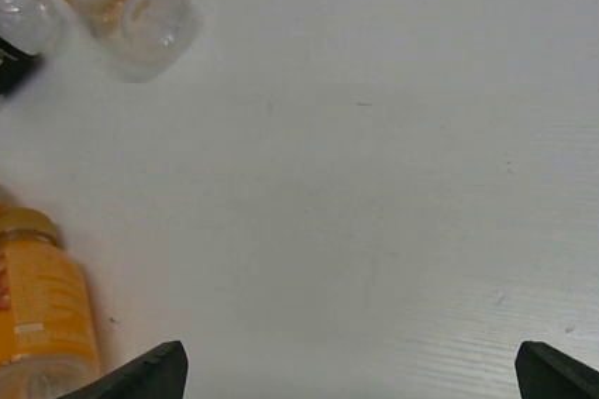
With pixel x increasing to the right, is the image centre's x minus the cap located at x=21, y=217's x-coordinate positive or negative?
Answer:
Positive
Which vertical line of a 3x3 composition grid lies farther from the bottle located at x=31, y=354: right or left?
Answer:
Right
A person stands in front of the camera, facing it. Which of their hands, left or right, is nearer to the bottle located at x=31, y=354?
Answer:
Right
